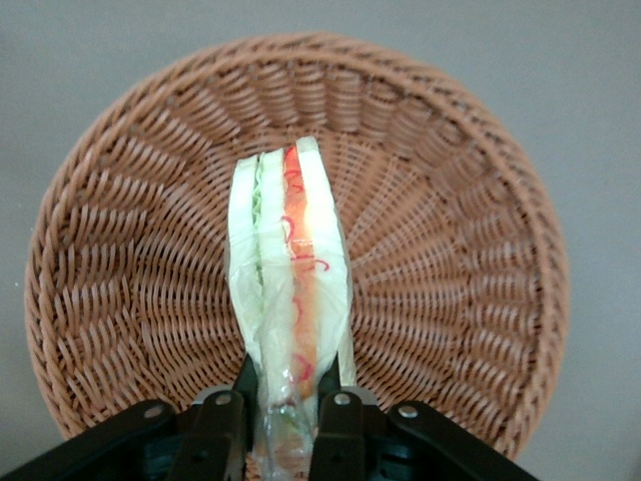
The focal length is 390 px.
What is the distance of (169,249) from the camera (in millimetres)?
247

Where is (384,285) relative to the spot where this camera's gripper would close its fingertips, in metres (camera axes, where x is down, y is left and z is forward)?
(-0.027, -0.051, 0.088)

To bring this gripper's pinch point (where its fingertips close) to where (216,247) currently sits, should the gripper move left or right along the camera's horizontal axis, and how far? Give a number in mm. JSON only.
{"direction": "left", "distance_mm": 56}

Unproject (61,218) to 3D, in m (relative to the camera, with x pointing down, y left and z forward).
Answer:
(-0.014, 0.137, 0.203)

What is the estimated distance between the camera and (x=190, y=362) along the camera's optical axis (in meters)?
0.25

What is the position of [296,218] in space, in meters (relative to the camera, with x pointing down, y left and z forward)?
(-0.011, 0.011, 0.157)

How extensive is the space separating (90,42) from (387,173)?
20.7 cm

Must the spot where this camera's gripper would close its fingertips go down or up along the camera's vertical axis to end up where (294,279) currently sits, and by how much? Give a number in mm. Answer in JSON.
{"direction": "up", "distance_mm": 40}

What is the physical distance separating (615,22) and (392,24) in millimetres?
146

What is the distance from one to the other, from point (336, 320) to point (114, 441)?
7.8 cm

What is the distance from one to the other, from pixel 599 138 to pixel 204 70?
0.836ft

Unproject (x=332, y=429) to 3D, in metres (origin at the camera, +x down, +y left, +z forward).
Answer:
(0.048, -0.002, 0.101)

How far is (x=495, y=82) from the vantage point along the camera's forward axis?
255 millimetres

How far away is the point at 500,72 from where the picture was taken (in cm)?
25.4

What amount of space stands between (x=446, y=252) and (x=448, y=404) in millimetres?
98

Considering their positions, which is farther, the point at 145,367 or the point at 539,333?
the point at 145,367

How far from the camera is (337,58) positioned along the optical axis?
19.5 centimetres

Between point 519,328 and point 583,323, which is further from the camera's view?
point 583,323

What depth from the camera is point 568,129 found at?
0.850ft

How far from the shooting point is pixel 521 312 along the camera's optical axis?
22.2 centimetres

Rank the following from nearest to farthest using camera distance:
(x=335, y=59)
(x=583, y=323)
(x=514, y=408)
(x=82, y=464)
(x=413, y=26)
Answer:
(x=82, y=464), (x=335, y=59), (x=514, y=408), (x=413, y=26), (x=583, y=323)

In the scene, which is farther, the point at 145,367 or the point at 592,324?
the point at 592,324

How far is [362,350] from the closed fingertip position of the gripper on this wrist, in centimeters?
10.1

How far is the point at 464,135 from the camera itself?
0.20 m

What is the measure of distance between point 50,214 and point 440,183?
0.722 feet

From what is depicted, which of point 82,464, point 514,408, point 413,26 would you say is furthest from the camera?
point 413,26

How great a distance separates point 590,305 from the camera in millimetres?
271
